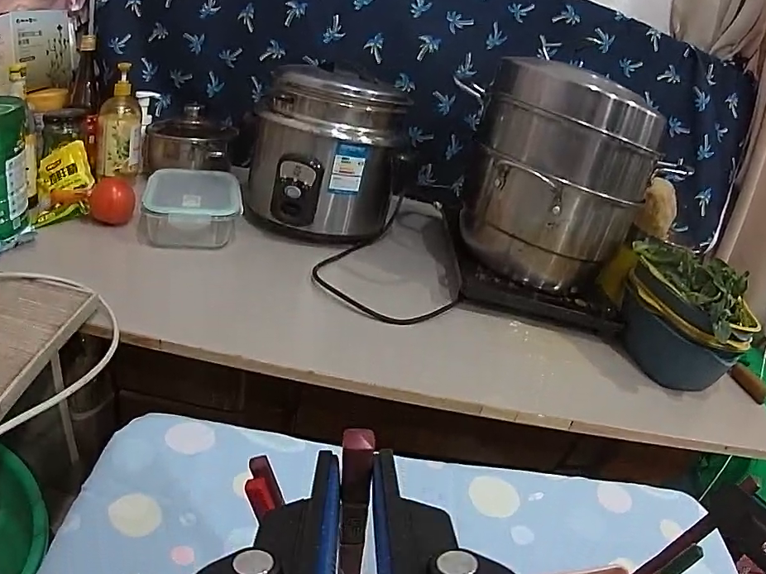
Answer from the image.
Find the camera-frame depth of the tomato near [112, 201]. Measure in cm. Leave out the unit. 70.1
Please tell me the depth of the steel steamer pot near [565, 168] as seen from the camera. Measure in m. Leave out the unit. 0.620
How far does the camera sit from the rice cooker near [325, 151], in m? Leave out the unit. 0.708
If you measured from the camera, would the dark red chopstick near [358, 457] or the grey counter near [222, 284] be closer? dark red chopstick
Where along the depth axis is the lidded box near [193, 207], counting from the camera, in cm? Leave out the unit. 67.4
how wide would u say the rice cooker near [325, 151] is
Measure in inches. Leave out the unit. 9.2
